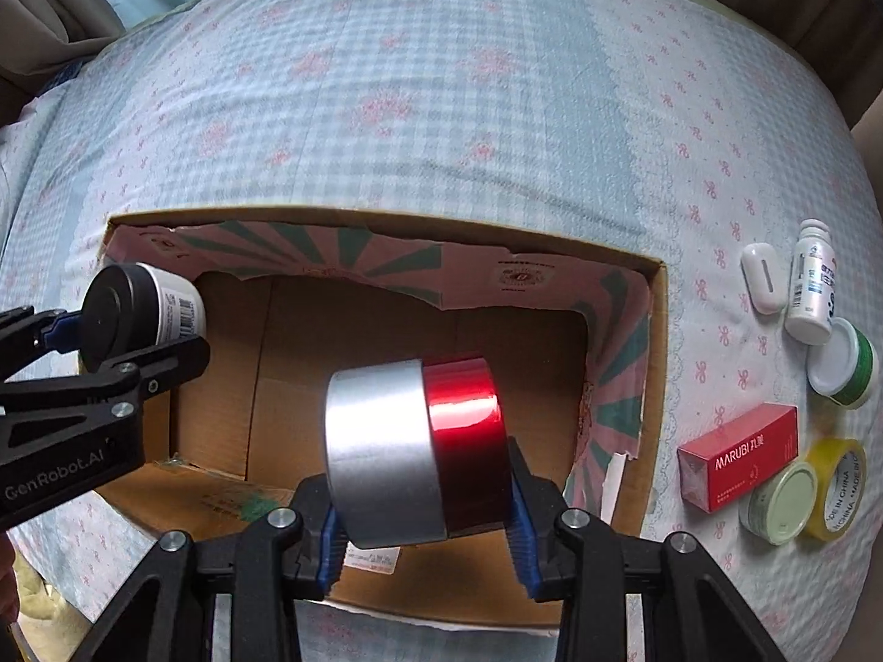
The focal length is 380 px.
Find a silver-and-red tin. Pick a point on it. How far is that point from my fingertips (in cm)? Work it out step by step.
Where the fingertips would meet: pixel (427, 456), depth ~ 12.9 cm
Silver-and-red tin: pixel (413, 442), depth ~ 8.3 cm
Ahead = object depth - fingertip depth = 8.3 - 12.9 = -4.6 cm
Right of the fingertips ~ -0.4 cm
Down from the fingertips ~ -1.6 cm
Distance = sqrt(ahead**2 + right**2 + down**2) = sqrt((-4.6)**2 + (-0.4)**2 + (-1.6)**2) = 4.9 cm
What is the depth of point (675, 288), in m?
0.220
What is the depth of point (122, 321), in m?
0.113
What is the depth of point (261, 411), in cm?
24.1
